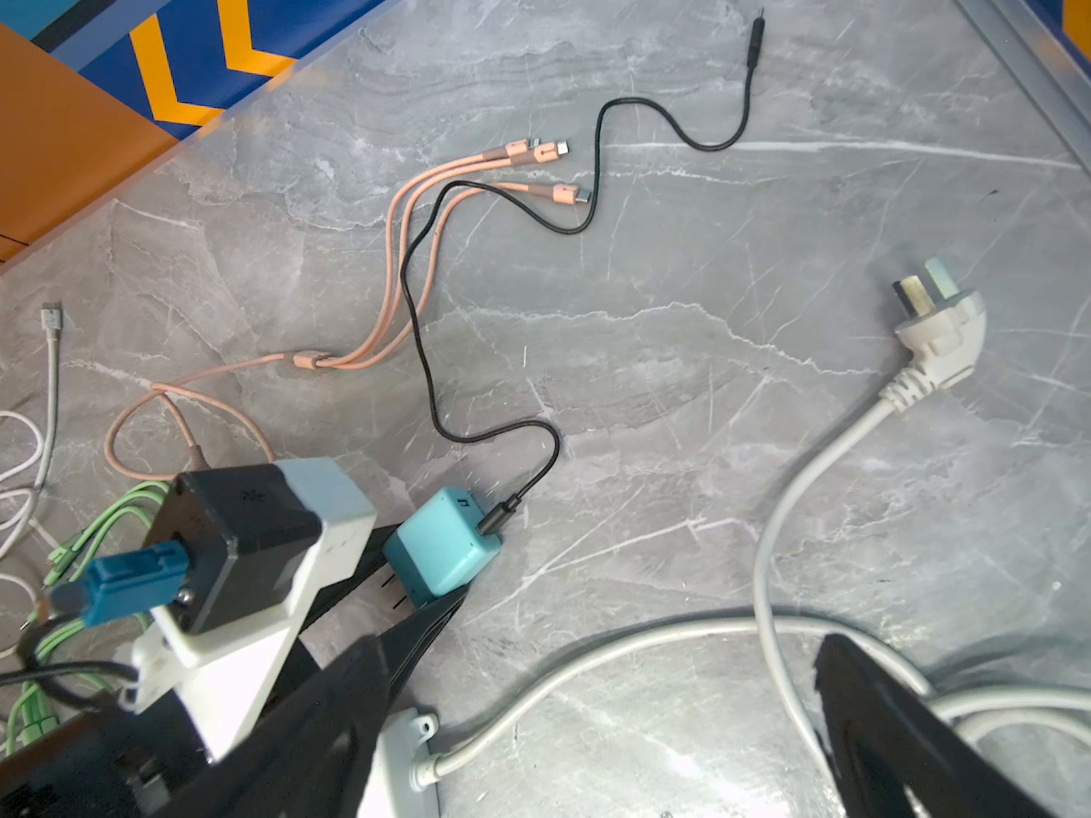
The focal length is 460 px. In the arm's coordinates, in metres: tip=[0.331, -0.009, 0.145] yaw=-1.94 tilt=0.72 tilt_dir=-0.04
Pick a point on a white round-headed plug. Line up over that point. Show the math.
White round-headed plug: pixel (944, 339)
Going straight down, the gripper lands at: (679, 573)
Offset right in the image: about 0.115 m
Offset up in the image: about 0.094 m
Image right, in the arm's axes = (cos(yaw), sin(yaw)) = (cos(-1.94), sin(-1.94)) = (-0.361, -0.933)
Image up, in the arm's axes = (-sin(yaw), cos(yaw)) = (0.933, -0.361)
Move = offset right * image right + offset up * image up = 0.115 * (-0.361, -0.933) + 0.094 * (0.933, -0.361) = (0.046, -0.141) m
Target = tip + move = (0.331, -0.009) + (0.046, -0.141) = (0.377, -0.150) m
Length of the move = sqrt(0.046^2 + (-0.141)^2) = 0.148 m
Already lined up (within 0.02 m)? 0.148 >= 0.02, so no
